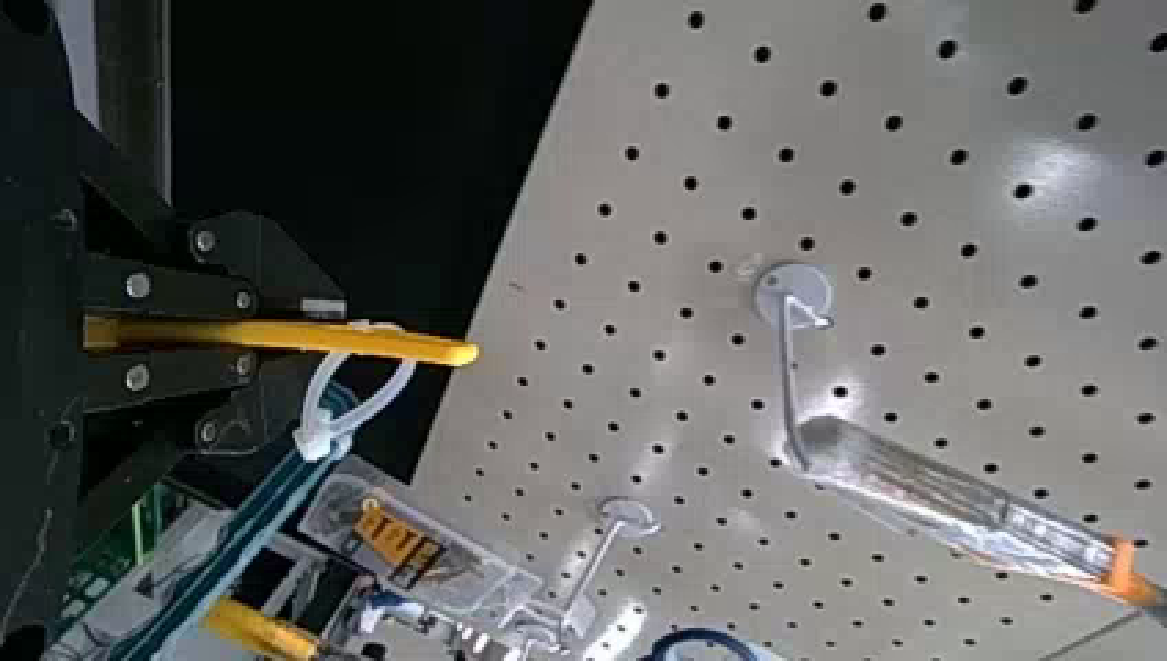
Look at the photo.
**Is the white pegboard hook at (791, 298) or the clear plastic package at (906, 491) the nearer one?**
the clear plastic package

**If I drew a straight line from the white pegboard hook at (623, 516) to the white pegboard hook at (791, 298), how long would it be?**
18.2 centimeters

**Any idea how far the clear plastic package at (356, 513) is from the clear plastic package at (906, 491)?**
24.0 centimeters

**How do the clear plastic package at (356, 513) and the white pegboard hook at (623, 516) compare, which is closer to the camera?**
the clear plastic package

